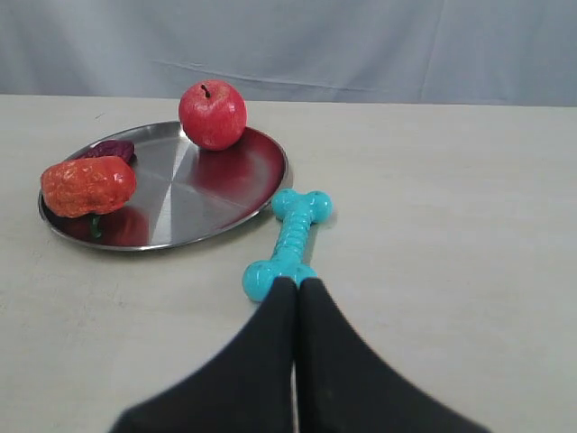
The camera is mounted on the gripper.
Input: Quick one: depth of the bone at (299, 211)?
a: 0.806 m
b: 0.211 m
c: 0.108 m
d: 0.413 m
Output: d
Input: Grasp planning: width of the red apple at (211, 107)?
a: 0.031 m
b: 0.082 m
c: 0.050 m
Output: b
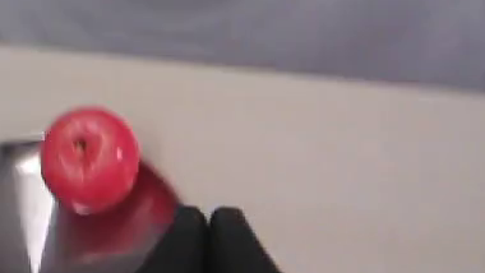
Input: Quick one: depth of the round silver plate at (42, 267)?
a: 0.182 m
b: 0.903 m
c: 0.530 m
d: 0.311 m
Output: c
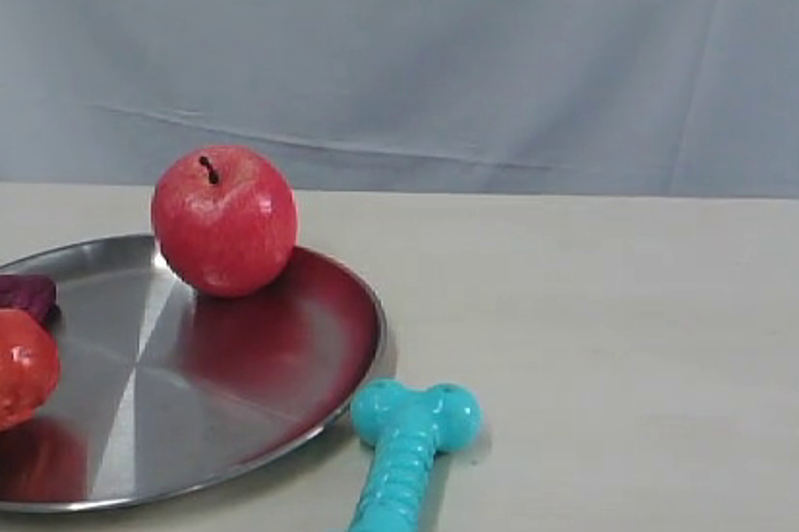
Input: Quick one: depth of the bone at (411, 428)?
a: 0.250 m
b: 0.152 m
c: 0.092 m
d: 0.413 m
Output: d
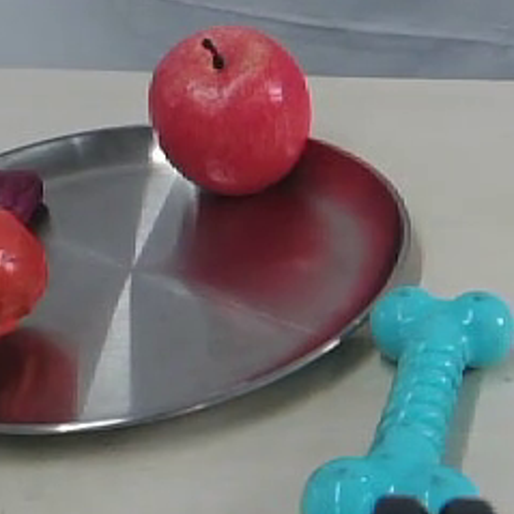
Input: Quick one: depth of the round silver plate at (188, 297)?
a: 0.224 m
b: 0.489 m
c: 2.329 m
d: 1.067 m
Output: b
